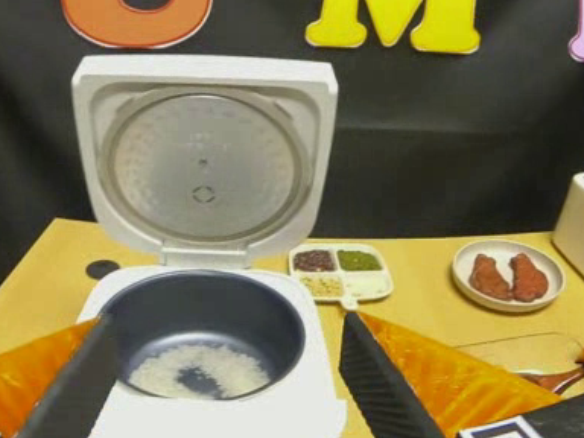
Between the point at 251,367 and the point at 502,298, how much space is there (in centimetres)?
36.9

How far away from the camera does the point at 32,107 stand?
0.736m

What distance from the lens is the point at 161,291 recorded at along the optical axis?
0.499 m

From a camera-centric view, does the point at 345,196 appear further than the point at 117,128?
Yes

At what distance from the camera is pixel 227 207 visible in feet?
1.530

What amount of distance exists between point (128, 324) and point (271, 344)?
0.493 ft

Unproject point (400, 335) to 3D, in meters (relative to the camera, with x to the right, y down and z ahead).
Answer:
(0.033, 0.041, 0.141)

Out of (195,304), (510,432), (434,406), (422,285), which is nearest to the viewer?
(510,432)

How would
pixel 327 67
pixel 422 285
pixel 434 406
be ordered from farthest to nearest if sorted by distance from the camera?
pixel 422 285, pixel 327 67, pixel 434 406

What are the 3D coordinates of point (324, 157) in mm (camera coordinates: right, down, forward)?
(29, -61, 425)

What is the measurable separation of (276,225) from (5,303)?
39.2cm

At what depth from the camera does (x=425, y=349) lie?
13.2cm

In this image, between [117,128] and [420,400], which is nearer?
[420,400]

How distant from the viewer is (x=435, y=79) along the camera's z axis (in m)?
0.820

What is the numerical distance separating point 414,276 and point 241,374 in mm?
347

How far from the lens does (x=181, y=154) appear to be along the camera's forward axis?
415 mm

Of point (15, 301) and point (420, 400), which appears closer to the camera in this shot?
point (420, 400)

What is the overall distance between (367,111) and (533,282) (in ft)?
1.452

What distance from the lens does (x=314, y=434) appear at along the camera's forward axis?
12.85 inches

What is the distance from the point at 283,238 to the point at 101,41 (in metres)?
0.514

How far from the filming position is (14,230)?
866mm

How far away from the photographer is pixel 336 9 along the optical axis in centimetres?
74.4

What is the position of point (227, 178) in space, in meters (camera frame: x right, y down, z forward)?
(-0.059, -0.041, 0.440)
